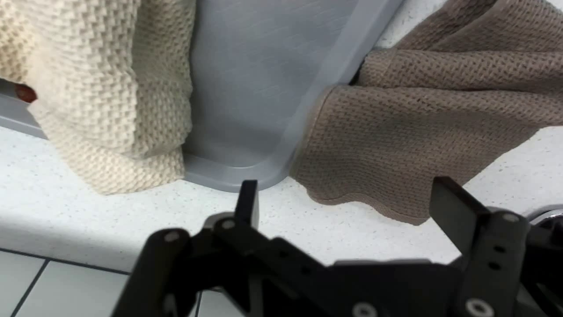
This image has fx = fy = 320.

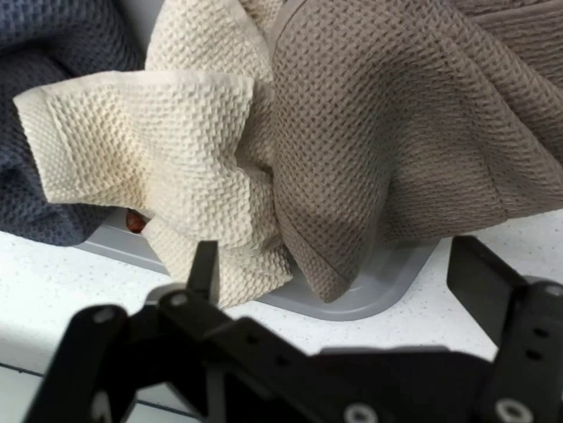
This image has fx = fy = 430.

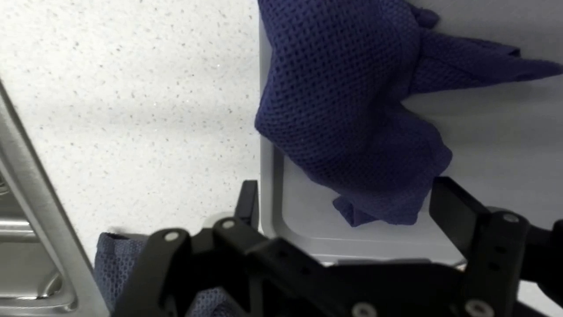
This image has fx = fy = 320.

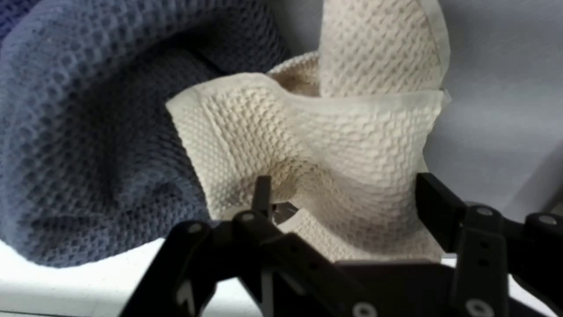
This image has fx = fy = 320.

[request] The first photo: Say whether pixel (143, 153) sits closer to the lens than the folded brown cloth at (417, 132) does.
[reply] yes
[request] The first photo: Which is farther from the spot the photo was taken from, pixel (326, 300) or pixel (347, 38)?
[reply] My answer is pixel (347, 38).
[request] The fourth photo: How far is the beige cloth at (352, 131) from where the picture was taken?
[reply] About 129 millimetres from the camera.
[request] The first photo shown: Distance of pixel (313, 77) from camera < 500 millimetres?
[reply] yes
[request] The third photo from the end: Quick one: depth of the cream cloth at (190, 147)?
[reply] The depth is 222 millimetres.
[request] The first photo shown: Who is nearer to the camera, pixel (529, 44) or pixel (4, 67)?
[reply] Pixel (4, 67) is the nearer one.
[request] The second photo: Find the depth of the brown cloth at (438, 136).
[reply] 238 millimetres from the camera.
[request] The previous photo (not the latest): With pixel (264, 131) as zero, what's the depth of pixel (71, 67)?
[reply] 53 millimetres behind.
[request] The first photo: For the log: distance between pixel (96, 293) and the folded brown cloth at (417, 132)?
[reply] Close to 425 millimetres.
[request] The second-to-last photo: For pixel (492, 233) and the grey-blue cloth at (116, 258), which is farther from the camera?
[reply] That's the grey-blue cloth at (116, 258).
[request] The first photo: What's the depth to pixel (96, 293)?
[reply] Roughly 409 millimetres from the viewpoint.
